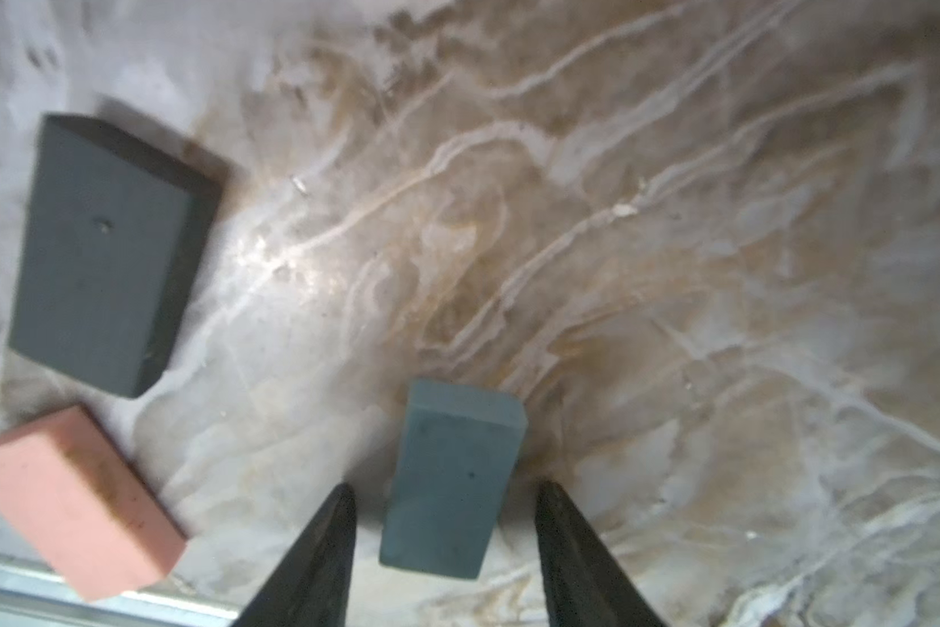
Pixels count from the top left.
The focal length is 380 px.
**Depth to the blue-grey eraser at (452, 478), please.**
The blue-grey eraser at (452, 478) sits about 3 in away.

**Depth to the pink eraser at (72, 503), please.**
The pink eraser at (72, 503) sits about 3 in away.

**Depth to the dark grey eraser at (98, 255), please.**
The dark grey eraser at (98, 255) sits about 3 in away.

